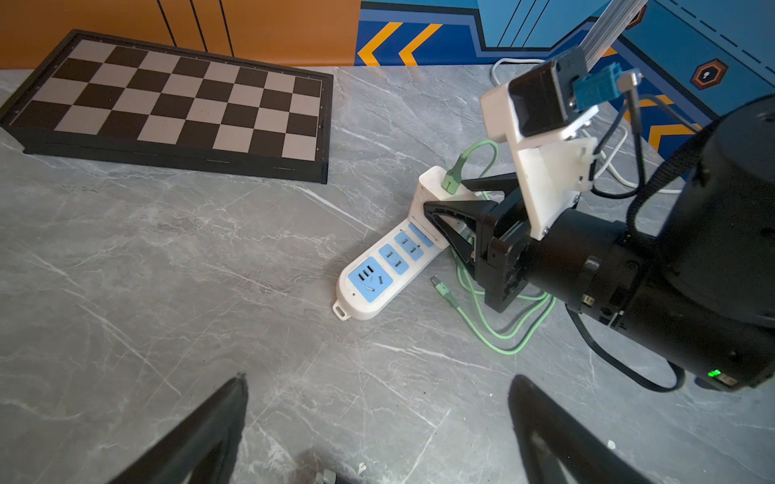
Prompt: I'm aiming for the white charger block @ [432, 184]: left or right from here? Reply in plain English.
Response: Right.

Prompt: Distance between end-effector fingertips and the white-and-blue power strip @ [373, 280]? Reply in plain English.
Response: About 0.171 m straight-line.

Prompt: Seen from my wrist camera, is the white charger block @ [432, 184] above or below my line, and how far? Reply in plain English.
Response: Offset is 0.015 m up.

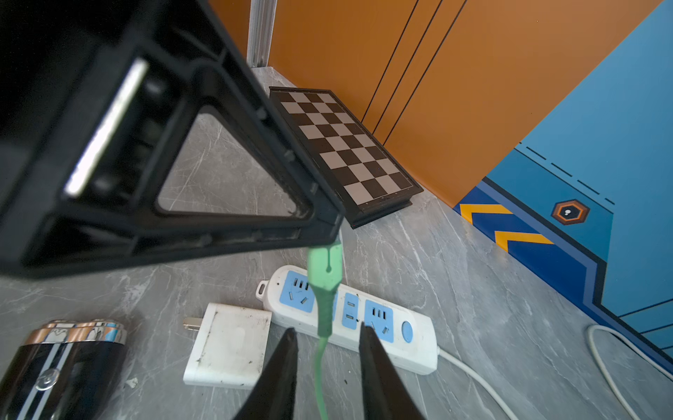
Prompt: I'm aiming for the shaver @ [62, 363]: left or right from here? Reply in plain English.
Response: Left.

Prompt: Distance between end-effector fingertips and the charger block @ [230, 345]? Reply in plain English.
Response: About 0.137 m straight-line.

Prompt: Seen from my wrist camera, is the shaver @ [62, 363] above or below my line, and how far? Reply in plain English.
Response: Offset is 0.066 m down.

